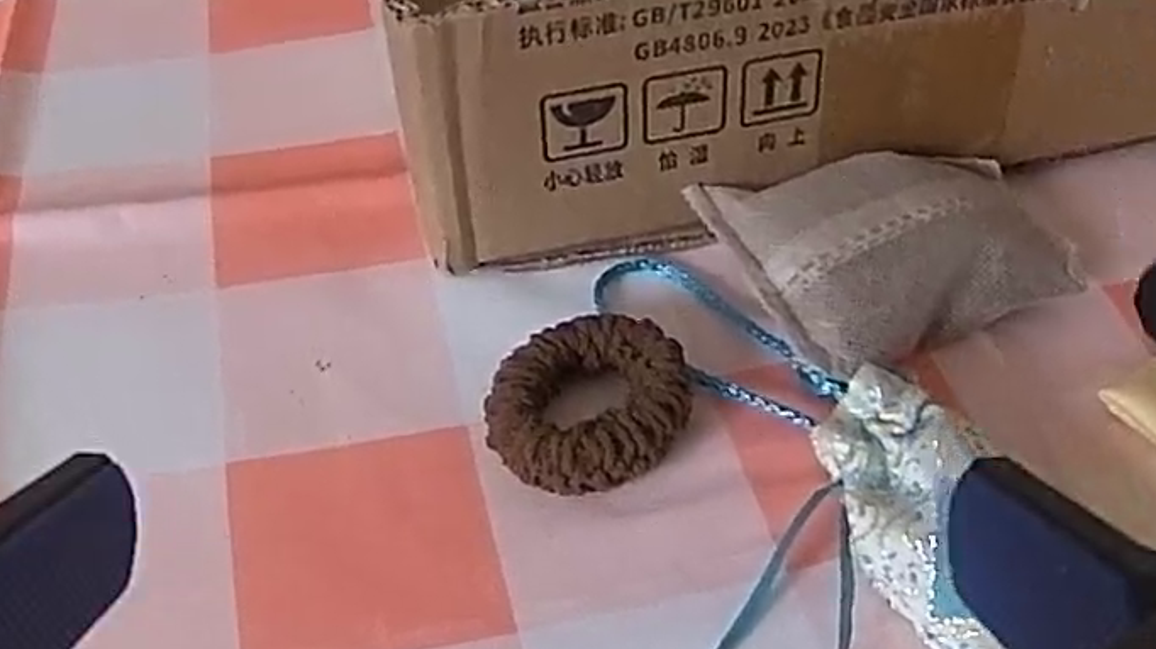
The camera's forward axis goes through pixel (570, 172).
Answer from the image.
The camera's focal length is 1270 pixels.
Query: Find the brown scrunchie in the camera frame (x right, y down, z forward) and report its coordinates in millimeters.
Result: (18, 57, 262)
Query: From the gripper camera's point of view, where exactly is the grey pouch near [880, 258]? Please answer with x, y, z in millimeters using the axes x right, y down, z forward.
Result: (78, 20, 283)
